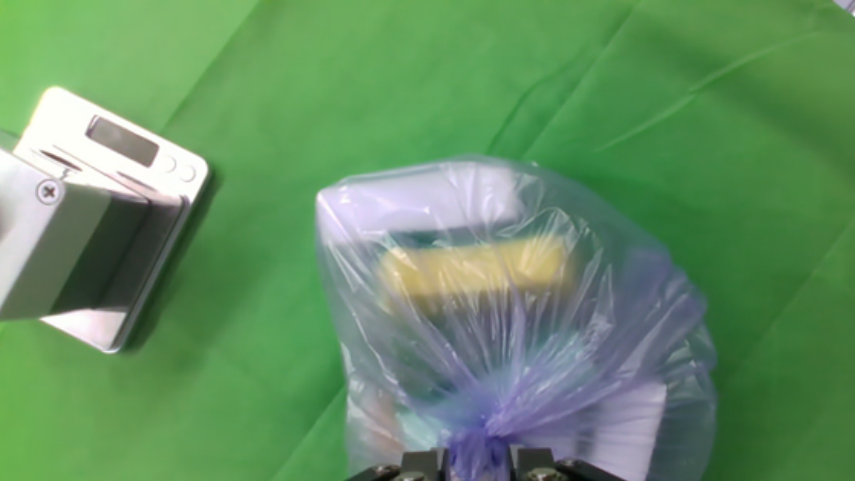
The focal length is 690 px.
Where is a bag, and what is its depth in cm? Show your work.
Pixel: (518, 307)
Edges: (331, 310), (708, 337)
Apparent size = sqrt((708 - 331)^2 + (337 - 310)^2) = 378 px
Physical size ≈ 18.7 cm
Depth = focal length * physical size / apparent size = 690 * 18.7 / 378 = 34.1 cm
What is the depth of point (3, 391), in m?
0.41
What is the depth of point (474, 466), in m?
0.29
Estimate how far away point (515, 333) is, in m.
0.32
